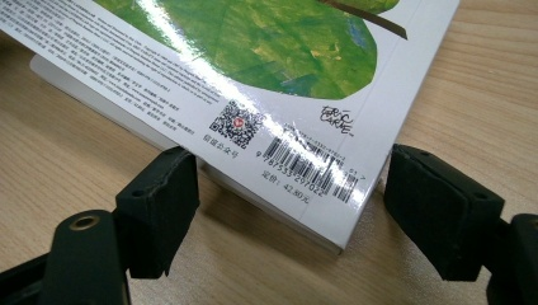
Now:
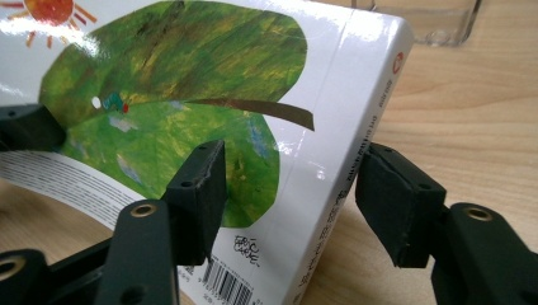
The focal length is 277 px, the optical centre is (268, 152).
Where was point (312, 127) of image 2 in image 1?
moved
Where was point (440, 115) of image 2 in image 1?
[516, 19]
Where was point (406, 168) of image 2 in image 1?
on the gripper
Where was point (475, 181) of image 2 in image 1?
out of view
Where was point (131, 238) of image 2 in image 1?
on the gripper
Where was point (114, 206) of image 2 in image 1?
[121, 64]
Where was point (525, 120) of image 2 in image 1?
out of view
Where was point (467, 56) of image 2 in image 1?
out of view
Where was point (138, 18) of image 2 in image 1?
out of view
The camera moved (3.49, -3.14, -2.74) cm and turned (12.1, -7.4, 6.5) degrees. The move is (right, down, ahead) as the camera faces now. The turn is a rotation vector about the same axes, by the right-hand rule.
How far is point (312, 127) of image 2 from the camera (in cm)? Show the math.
Same point in image 1: it moved, so can't triangulate
Depth ≈ 8.4 cm
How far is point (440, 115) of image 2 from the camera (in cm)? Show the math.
Same point in image 1: (516, 19)
Lens distortion: small
Corrected for the turn = (516, 19) rotated by (-12.1, 7.4, -6.5) degrees = (546, 44)
Parallax in x = 546 − 440 = 106 px
Pixels from centre = 546 − 268 = 278 px
Depth = (focal length × move right − pixels from centre × move ahead) / parallax = (277 × 3.49 − 278 × (-2.74)) / 106 = (966.73 − (-761.72)) / 106 = 1728.45 / 106 = 16.3 cm
